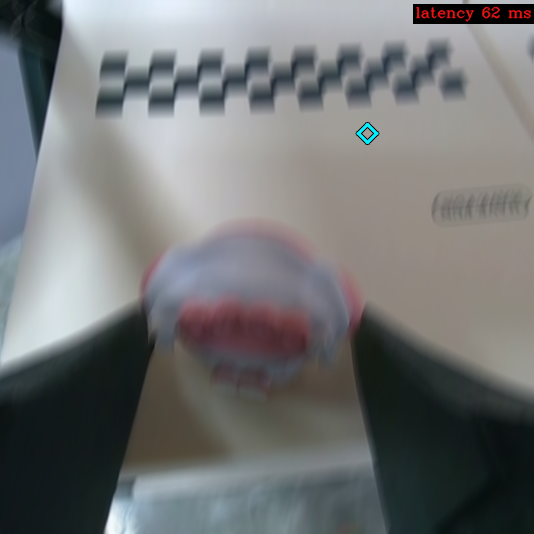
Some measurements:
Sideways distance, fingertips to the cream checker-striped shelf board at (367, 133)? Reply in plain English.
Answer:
Relative to the jaws, the side-to-side position of the cream checker-striped shelf board at (367, 133) is 2.1 inches right.
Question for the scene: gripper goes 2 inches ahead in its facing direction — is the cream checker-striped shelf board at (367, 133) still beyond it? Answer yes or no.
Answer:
yes
